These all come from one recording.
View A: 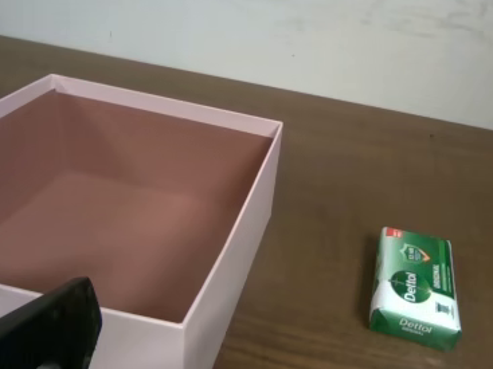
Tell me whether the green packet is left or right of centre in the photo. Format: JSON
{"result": "right"}
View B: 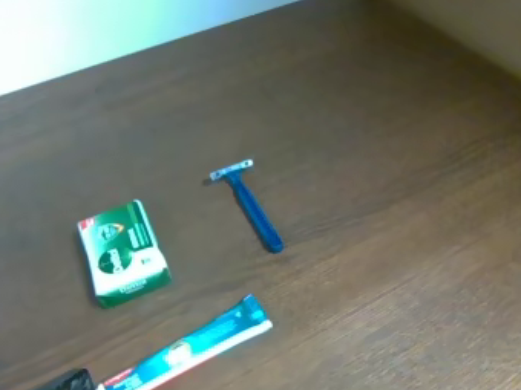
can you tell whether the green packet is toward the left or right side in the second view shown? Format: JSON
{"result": "left"}
